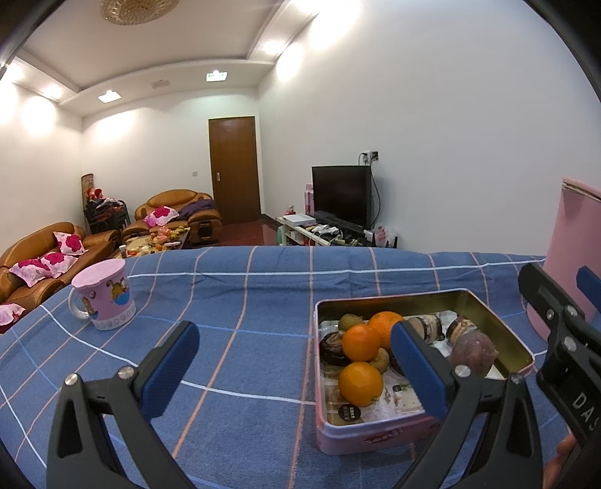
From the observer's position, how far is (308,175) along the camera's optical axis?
2.529 meters

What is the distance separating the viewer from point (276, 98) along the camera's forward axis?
2969mm

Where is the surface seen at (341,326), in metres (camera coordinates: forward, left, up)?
(0.234, -0.051, -0.074)

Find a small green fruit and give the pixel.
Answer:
(350,322)

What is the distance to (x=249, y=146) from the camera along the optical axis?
13.281ft

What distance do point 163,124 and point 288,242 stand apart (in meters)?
3.384

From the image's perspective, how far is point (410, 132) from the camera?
1.145 meters

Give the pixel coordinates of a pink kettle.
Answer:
[575,241]

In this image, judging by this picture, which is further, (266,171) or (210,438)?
(266,171)

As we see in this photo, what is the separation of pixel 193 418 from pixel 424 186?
1.447 meters

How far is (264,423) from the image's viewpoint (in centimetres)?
15.1

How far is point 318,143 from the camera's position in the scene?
86.42 inches

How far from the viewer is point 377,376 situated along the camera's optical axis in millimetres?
158

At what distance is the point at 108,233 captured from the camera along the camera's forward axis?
2.615 m

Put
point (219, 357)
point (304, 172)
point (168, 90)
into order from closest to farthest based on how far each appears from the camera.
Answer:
point (219, 357), point (304, 172), point (168, 90)

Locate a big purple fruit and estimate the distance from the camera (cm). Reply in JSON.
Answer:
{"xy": [474, 354], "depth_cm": 13.9}

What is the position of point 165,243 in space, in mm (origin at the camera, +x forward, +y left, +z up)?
(1769, 1114, 120)

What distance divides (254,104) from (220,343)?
4791mm

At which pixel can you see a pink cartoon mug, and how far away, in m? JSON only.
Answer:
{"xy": [105, 295], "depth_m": 0.242}

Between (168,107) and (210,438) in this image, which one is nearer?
(210,438)

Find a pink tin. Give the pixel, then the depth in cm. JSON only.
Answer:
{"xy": [379, 440], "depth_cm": 11.0}

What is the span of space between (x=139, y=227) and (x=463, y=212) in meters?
3.596
